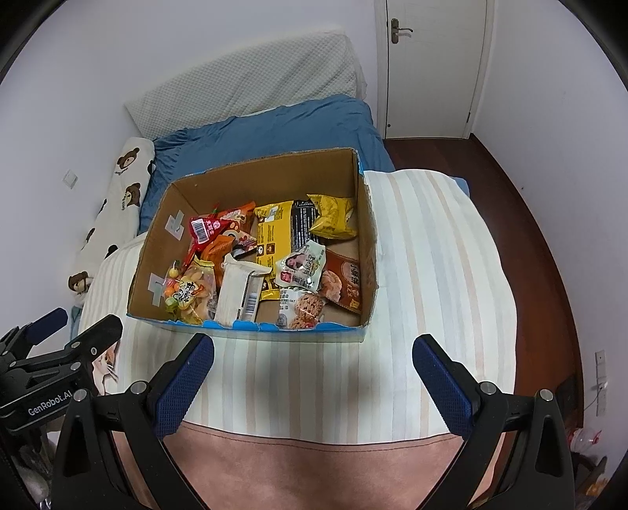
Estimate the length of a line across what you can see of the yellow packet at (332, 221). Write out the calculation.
True span ≈ 5.4 cm
Edge pixels: (332, 197), (332, 239)
Span in pixels = 239 − 197 = 42 px
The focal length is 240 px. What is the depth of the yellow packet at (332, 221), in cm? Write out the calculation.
Distance = focal length × true span / span in pixels = 240 × 5.4 / 42 = 30.9 cm
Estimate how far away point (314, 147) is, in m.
0.914
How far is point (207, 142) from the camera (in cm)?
112.0
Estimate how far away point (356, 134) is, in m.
0.904
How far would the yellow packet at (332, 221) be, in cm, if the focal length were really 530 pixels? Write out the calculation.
Distance = focal length × true span / span in pixels = 530 × 5.4 / 42 = 68.1 cm
